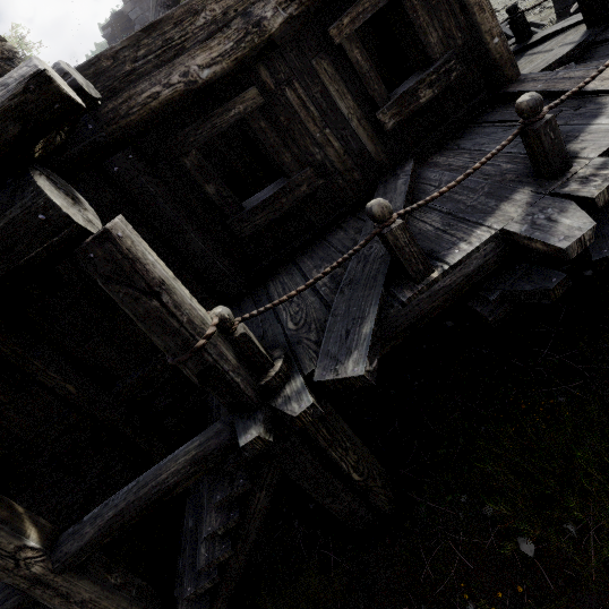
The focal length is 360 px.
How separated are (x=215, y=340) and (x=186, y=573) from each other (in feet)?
8.48

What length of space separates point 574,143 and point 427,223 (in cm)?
151

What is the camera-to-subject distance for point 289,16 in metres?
3.98

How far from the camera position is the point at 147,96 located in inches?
157

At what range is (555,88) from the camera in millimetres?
4098

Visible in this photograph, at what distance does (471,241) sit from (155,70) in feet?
12.6

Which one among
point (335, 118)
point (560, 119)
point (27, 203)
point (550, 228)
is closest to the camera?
point (27, 203)

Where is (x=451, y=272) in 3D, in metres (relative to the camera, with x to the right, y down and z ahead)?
(1.25, -0.28, 3.04)

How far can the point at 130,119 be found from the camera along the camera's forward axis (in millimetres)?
4028

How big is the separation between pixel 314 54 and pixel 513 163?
2.66 metres

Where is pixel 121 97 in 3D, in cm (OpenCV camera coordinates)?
(-202, -229, 399)

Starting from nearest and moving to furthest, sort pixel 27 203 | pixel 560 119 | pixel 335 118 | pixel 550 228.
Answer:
1. pixel 27 203
2. pixel 550 228
3. pixel 560 119
4. pixel 335 118

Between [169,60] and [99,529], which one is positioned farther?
[169,60]

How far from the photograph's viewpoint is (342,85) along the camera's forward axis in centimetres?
446

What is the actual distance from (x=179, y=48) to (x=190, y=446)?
4.14 metres

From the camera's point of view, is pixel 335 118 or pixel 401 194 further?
pixel 335 118

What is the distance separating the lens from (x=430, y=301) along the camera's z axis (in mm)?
3060

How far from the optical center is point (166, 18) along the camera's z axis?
381 cm

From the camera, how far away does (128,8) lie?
20.9 metres

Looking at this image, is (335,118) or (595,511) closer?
(595,511)

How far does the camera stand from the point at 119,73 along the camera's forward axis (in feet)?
12.8

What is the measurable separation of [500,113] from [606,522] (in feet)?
15.0

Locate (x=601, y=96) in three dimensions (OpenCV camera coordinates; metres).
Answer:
(3.13, -2.19, 3.62)
